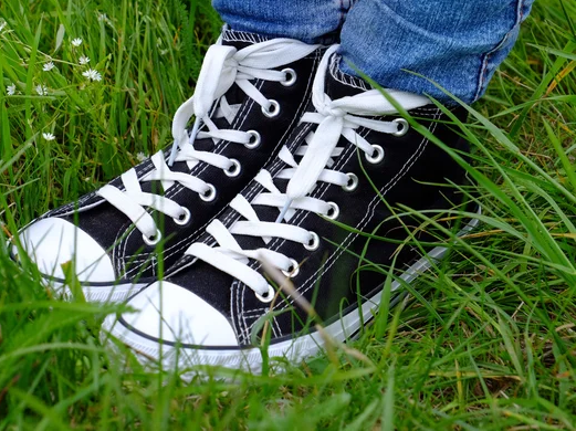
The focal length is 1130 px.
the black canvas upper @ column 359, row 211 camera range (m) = 0.743
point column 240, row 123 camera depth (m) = 0.788
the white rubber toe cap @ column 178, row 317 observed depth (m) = 0.693
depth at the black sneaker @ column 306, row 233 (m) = 0.729
